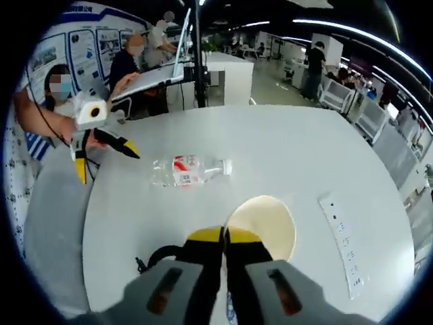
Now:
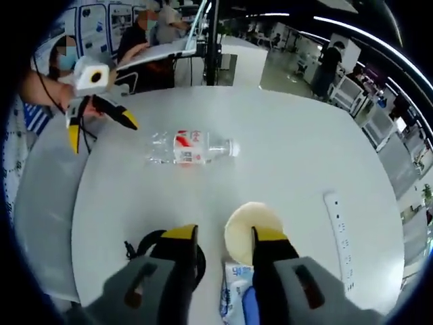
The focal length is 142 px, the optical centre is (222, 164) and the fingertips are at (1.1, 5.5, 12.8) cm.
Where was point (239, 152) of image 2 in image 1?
[232, 171]
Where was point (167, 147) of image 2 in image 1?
[167, 172]
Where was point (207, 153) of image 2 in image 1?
[203, 174]
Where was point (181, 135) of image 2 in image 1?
[178, 160]
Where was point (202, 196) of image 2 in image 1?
[203, 212]
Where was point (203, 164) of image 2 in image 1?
[201, 184]
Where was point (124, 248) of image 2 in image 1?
[136, 263]
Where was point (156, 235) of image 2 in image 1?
[166, 249]
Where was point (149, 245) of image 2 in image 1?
[159, 259]
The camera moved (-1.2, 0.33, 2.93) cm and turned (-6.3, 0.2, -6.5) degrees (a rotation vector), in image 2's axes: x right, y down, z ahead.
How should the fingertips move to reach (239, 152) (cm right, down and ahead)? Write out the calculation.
Same point in image 1: (232, 171)
Lens distortion: small
With the camera's turn undone = (232, 171) rotated by (6.3, -0.2, 6.5) degrees = (232, 156)
Disparity in x = 232 - 239 = -7 px, too small to triangulate
Depth by eye ≈ 30.0 cm
Right of the camera = (x - centre x) × depth / focal length = (239 - 222) × 30.0 / 142 = 3.6 cm
Down from the camera = (y - centre y) × depth / focal length = (152 - 164) × 30.0 / 142 = -2.5 cm
Offset = (right, down, depth) - fingertips = (3.6, -2.5, 30.0) - (1.1, 5.5, 12.8) = (2.5, -8.0, 17.2) cm
If I closed now, would that point be between the fingertips? no
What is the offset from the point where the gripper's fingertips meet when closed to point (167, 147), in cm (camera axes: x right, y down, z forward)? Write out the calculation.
Same point in image 1: (167, 172)
Lens distortion: small
With the camera's turn undone = (167, 172) rotated by (6.3, -0.2, 6.5) degrees = (167, 150)
Disparity in y = 150 - 147 = 3 px, too small to triangulate
Depth by eye ≈ 23.0 cm
Right of the camera ≈ -9.5 cm
Down from the camera ≈ -2.9 cm
Offset = (right, down, depth) - fingertips = (-9.5, -2.9, 23.0) - (1.1, 5.5, 12.8) = (-10.6, -8.4, 10.2) cm
If I closed now, would that point be between the fingertips? no
